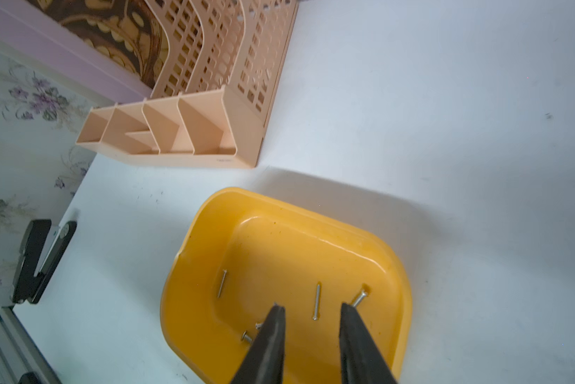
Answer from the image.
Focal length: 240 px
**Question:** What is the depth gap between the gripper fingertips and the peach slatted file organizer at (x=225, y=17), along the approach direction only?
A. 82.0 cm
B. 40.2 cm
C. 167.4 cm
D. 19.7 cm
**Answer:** B

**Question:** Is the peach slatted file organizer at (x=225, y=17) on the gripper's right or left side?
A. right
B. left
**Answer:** B

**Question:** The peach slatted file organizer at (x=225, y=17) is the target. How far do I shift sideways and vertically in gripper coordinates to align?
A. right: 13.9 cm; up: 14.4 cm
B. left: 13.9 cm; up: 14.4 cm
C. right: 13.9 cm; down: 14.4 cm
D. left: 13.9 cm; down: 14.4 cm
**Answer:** B

